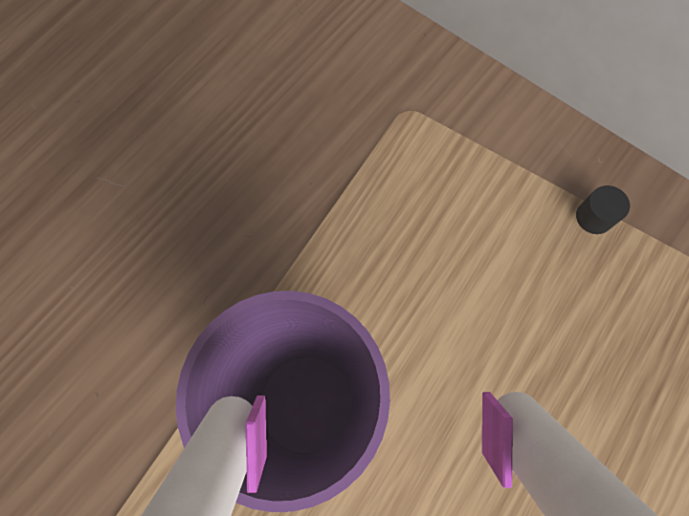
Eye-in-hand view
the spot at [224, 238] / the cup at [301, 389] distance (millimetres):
85
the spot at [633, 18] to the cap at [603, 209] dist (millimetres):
440
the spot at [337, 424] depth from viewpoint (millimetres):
236
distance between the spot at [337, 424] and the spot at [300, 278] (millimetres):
70
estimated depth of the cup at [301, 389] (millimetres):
241
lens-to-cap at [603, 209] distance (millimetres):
248
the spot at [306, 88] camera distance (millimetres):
294
